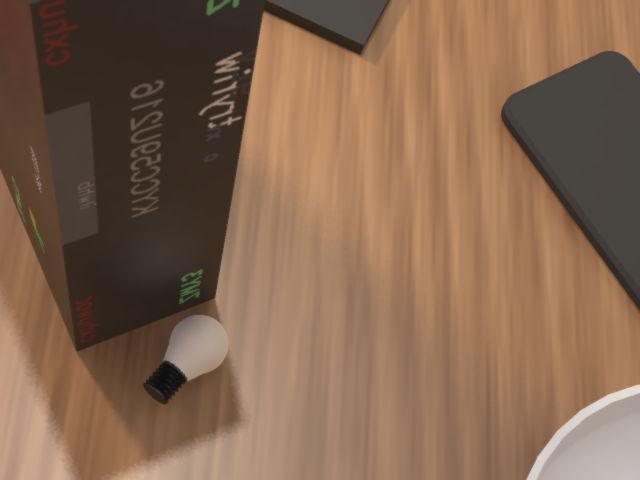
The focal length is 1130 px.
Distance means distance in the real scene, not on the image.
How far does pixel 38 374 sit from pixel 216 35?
194 millimetres

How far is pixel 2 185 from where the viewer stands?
45.8 centimetres

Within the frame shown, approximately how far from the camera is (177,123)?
12.27 inches

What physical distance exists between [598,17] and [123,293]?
276 millimetres

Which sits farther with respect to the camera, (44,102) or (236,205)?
(236,205)

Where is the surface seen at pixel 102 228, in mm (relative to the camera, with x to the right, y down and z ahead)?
(-67, -4, 348)

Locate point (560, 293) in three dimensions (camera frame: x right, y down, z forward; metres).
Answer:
(0.101, 0.022, 0.474)

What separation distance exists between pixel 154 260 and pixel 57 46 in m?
0.142

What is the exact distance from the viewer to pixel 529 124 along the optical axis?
0.499 metres

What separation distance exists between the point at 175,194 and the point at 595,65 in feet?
0.815

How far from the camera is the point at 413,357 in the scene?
0.452 m

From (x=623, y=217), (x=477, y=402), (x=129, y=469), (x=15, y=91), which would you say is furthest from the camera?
(x=623, y=217)

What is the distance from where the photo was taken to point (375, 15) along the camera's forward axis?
0.512 metres

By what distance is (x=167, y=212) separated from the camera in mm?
359

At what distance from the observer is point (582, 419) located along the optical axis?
40.0 centimetres

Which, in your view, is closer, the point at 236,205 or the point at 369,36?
the point at 236,205

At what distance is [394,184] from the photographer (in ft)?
1.591
